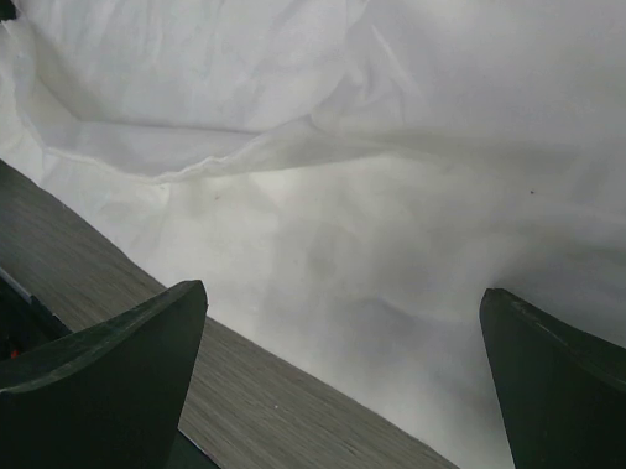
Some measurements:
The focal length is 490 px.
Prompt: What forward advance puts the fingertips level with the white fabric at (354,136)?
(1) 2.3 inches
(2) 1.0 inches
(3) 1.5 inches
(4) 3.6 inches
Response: 1

